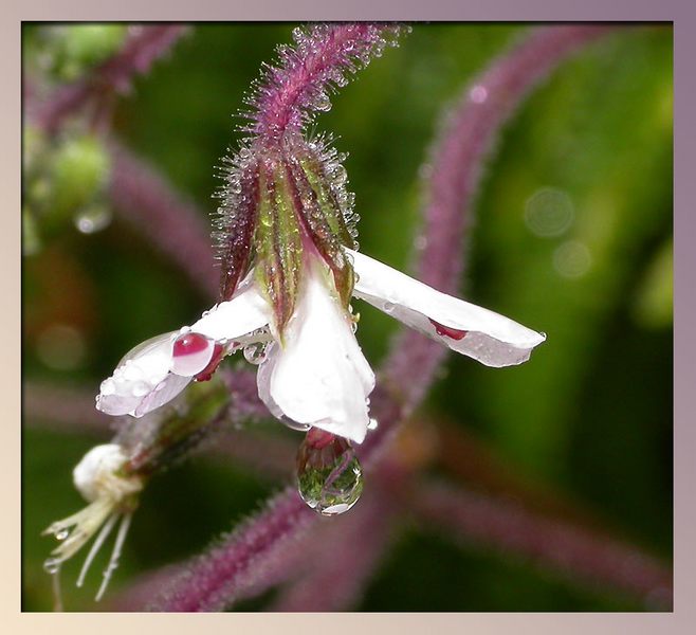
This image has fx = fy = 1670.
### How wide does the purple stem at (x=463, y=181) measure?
approx. 0.3 cm

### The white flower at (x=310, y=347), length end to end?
approx. 1.8 cm

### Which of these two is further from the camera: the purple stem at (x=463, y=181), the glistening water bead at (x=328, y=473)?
the purple stem

